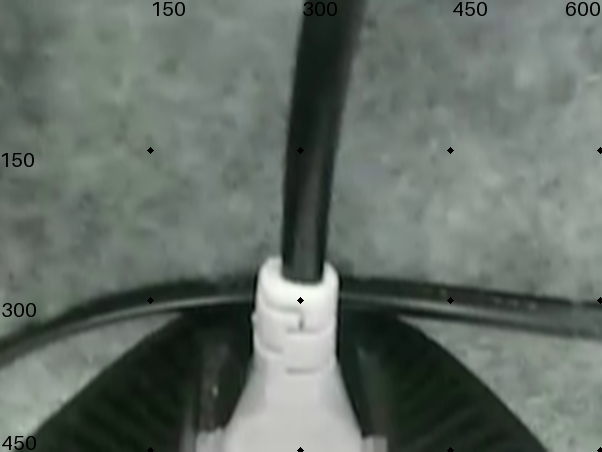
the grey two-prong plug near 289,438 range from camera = 108 millimetres
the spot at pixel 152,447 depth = 101 millimetres
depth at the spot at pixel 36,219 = 112 millimetres
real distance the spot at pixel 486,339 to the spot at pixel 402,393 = 19 millimetres
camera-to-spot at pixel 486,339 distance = 118 millimetres
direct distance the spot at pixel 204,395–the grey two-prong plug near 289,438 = 13 millimetres
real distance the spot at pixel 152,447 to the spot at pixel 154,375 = 11 millimetres
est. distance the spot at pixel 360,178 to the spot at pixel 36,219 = 43 millimetres
